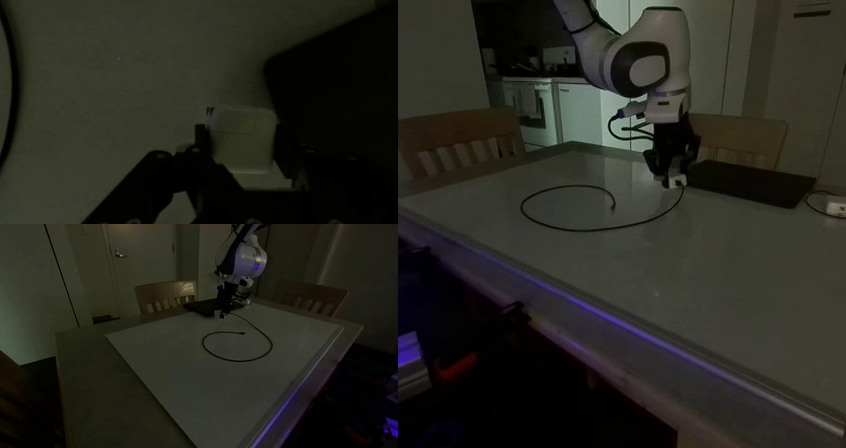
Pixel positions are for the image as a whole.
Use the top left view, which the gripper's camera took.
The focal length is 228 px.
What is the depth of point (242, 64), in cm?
18.7
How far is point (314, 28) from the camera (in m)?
0.196
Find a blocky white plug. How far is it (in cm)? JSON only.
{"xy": [243, 143], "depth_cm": 14.6}
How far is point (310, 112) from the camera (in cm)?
19.7
